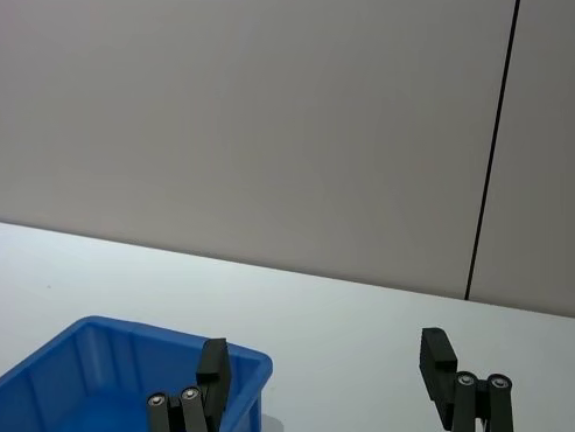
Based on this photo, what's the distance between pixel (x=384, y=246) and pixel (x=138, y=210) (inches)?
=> approx. 14.2 inches
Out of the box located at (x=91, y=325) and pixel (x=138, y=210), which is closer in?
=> the box located at (x=91, y=325)
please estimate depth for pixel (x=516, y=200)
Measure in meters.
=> approx. 0.499 meters
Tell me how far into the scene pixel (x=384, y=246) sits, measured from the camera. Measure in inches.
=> approx. 22.6 inches
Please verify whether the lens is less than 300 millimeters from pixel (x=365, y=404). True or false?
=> false
